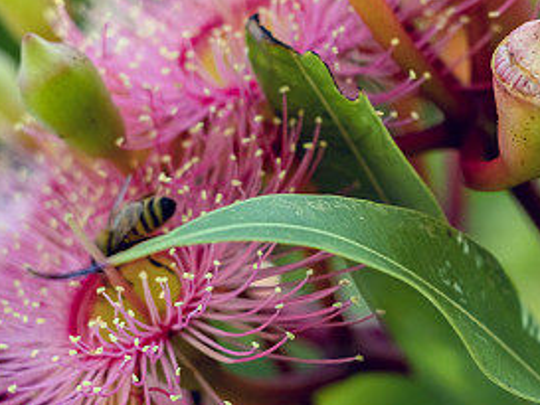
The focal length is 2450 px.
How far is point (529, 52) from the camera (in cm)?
20.4
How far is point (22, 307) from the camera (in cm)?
22.4
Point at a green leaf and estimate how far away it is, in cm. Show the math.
Location: (337, 127)
Edge pixels: (248, 28), (440, 216)
Apparent size = sqrt((440 - 248)^2 + (216 - 28)^2) = 269 px
Physical size: about 2.3 cm
Distance from the camera = focal length * physical size / apparent size = 2450 * 2.3 / 269 = 20.9 cm
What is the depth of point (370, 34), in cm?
22.1
